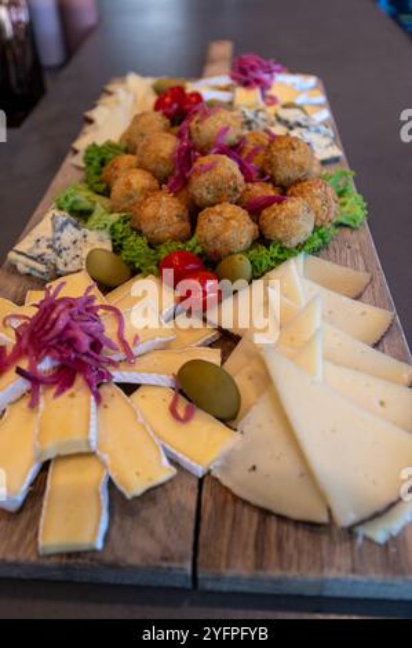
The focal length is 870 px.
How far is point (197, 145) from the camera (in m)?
0.534
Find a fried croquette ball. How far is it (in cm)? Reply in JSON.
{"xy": [225, 230], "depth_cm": 47.1}
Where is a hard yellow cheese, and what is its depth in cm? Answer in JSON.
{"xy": [128, 446], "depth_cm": 37.4}
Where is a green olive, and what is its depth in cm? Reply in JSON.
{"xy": [210, 389], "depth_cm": 38.9}
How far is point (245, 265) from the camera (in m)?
0.464
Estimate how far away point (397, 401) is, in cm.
38.8
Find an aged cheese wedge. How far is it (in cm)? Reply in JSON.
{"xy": [272, 465], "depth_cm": 36.9}
